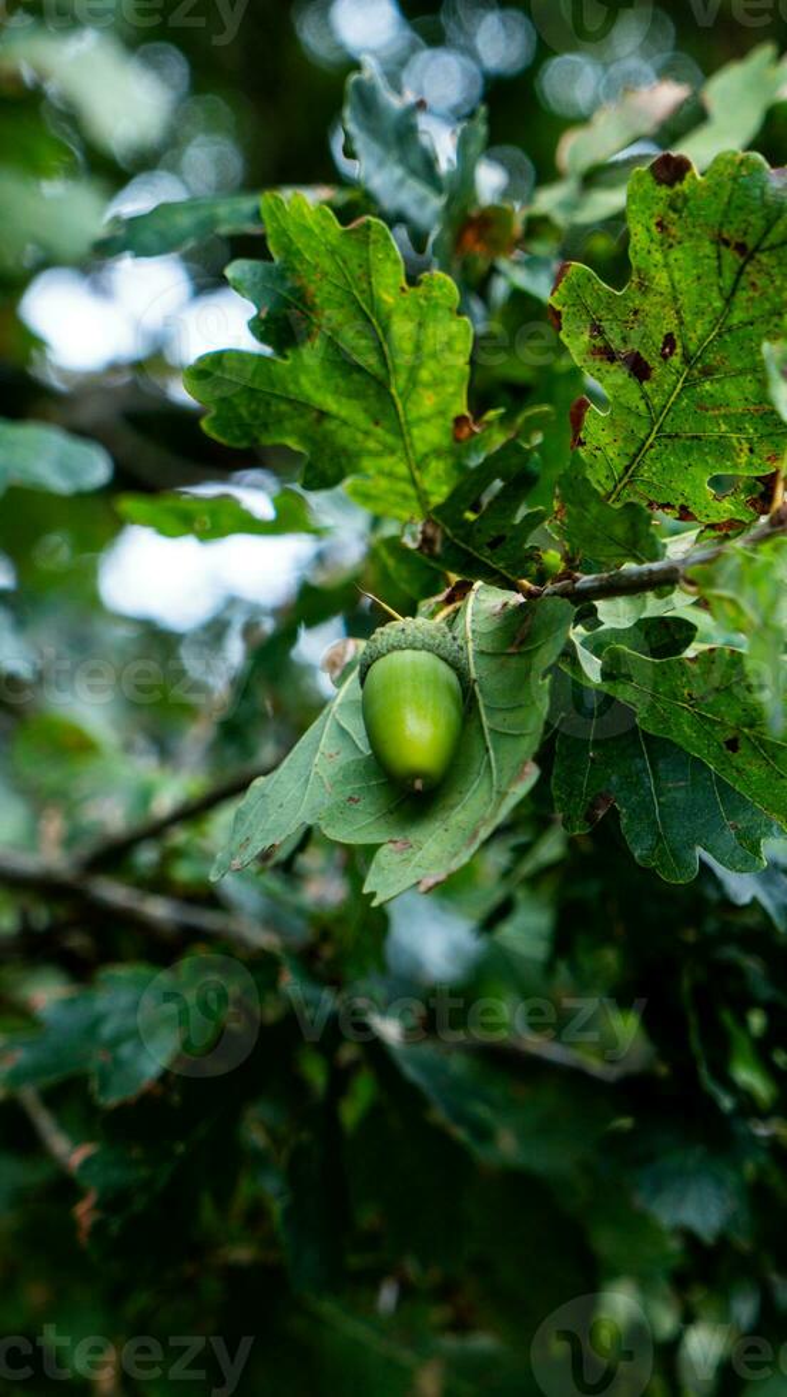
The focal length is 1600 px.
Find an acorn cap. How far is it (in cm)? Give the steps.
Pixel: (417, 642)
Opposite edges: (369, 640), (464, 650)
Size in the image = sqrt((464 - 369)^2 + (650 - 640)^2) = 96 px
Physical size: about 1.6 cm
Depth = focal length * physical size / size in the image = 1600 * 1.6 / 96 = 26.7 cm
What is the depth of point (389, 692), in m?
0.254
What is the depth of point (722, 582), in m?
0.238
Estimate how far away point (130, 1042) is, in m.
0.392
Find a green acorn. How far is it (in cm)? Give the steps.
Pixel: (414, 700)
Opposite edges: (412, 619), (417, 791)
Size in the image = sqrt((417 - 412)^2 + (791 - 619)^2) = 172 px
Physical size: about 2.8 cm
Depth = focal length * physical size / size in the image = 1600 * 2.8 / 172 = 26.0 cm
